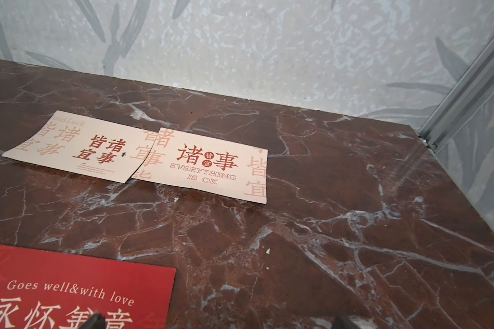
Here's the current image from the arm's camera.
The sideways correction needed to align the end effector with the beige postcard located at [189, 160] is 0.036 m left.
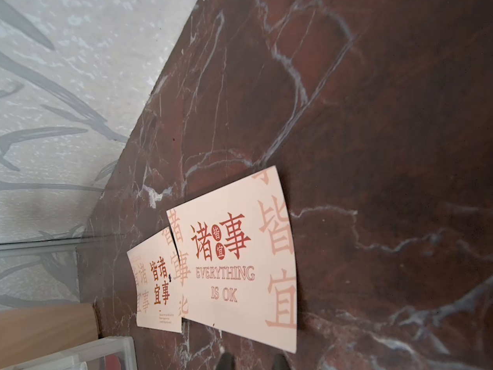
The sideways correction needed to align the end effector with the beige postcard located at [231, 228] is 0.015 m left.
